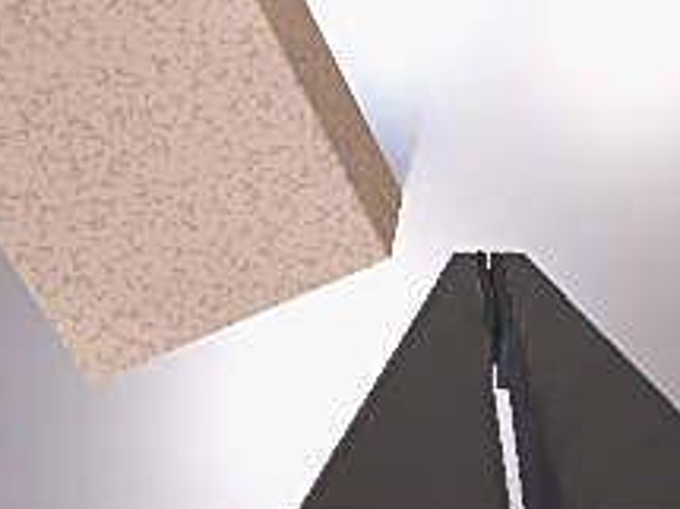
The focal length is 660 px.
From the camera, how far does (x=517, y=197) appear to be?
0.224 metres

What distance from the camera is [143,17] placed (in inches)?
6.54

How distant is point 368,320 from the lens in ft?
0.832

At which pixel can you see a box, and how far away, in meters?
[102, 39], 0.170 meters

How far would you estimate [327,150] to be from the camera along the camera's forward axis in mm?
173
